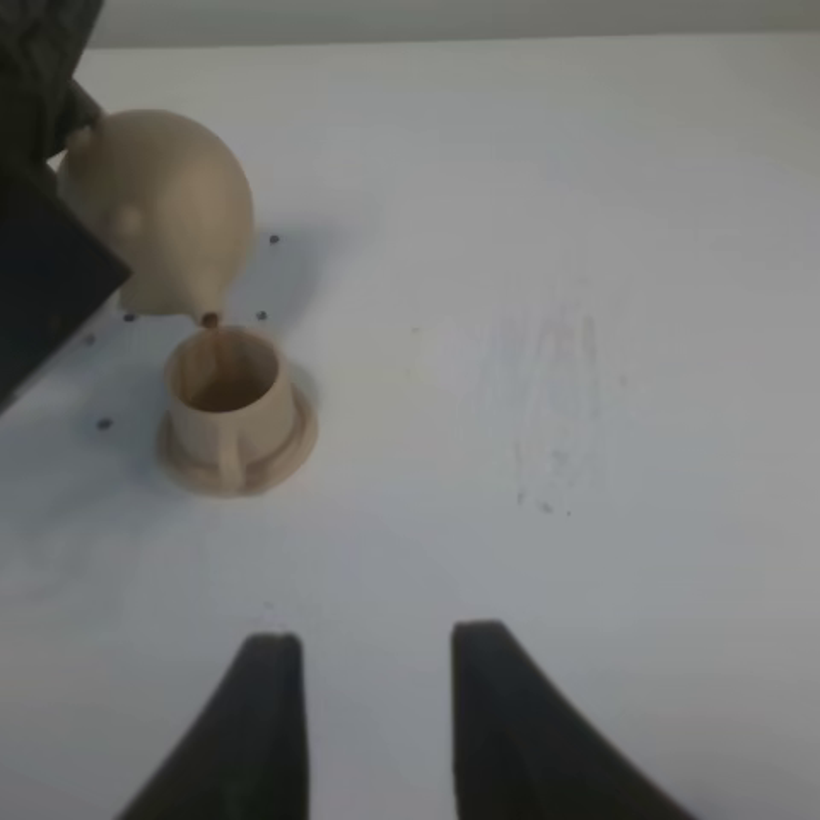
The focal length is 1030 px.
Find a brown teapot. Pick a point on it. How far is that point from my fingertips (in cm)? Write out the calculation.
Where the fingertips would meet: at (364, 680), depth ≈ 12.0 cm
Brown teapot: at (183, 204), depth ≈ 35.3 cm
Forward = object depth - fingertip depth = 35.3 - 12.0 = 23.3 cm
Right of the fingertips ≈ -5.3 cm
Down from the fingertips ≈ -10.3 cm
Straight-line distance = √(forward² + right² + down²) = √(23.3² + (-5.3)² + (-10.3)²) = 26.0 cm
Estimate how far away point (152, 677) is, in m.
0.390
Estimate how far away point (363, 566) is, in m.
0.416
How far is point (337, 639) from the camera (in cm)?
39.5
